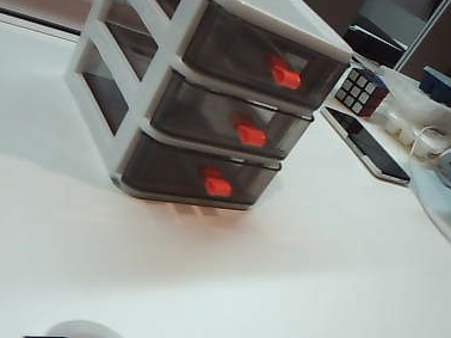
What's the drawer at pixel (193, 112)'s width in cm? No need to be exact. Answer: The drawer at pixel (193, 112): about 4cm.
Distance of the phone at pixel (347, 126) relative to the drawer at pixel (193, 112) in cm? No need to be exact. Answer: About 47cm.
